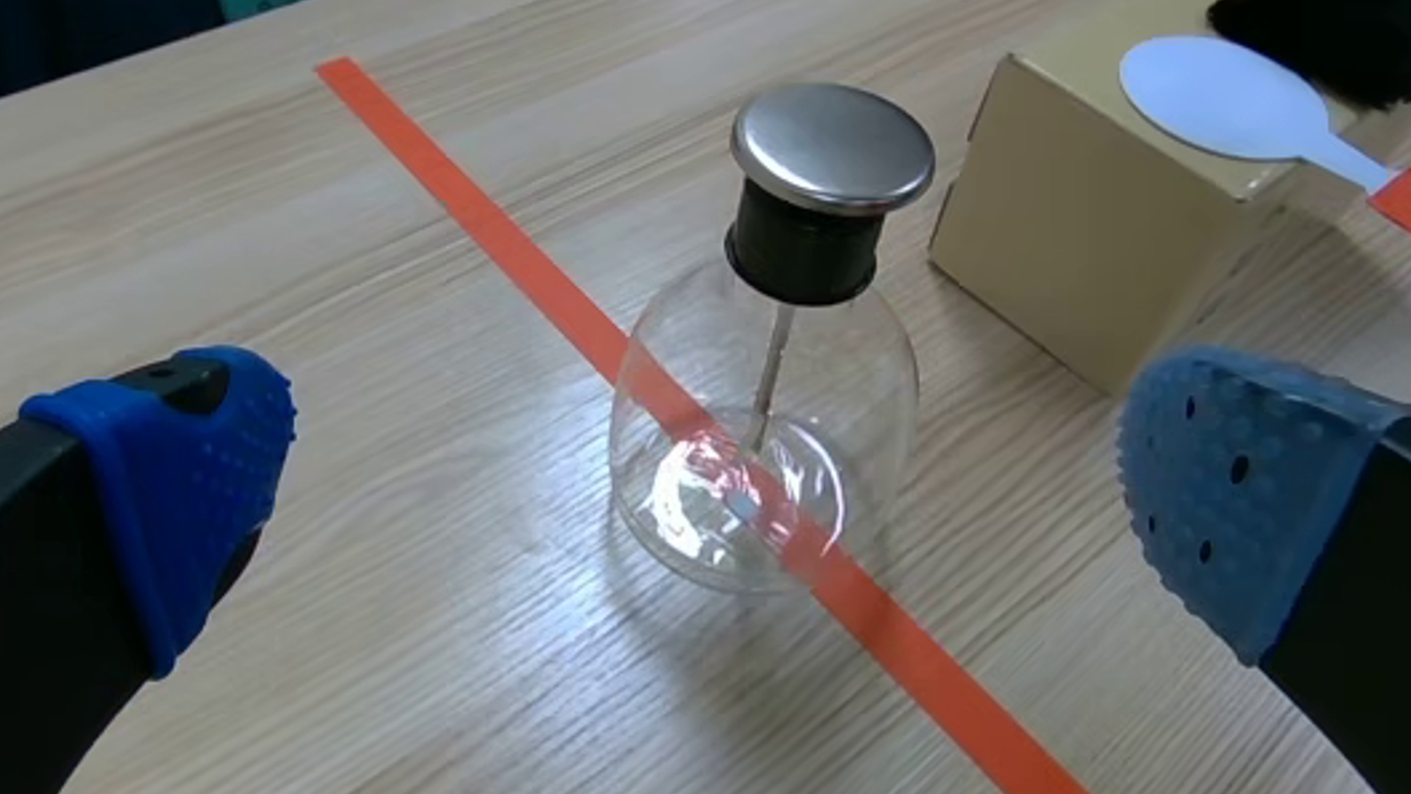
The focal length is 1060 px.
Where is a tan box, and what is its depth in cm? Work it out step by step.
Position in the image: (1088, 223)
Opposite edges: (1040, 42), (1258, 223)
Span in the image = sqrt((1258 - 1040)^2 + (223 - 42)^2) = 283 px
True span: about 9.5 cm
Distance = focal length * true span / span in the image = 1060 * 9.5 / 283 = 35.6 cm
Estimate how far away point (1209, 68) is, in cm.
36.2
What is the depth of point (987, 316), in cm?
42.9
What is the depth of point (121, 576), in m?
0.09
